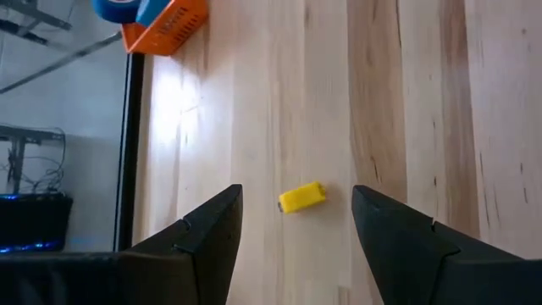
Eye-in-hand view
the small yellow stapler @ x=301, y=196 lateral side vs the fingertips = right
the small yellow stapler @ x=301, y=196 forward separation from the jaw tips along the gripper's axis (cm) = 11.3
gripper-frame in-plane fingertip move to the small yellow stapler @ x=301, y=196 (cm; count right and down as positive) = [1.4, 5.9]
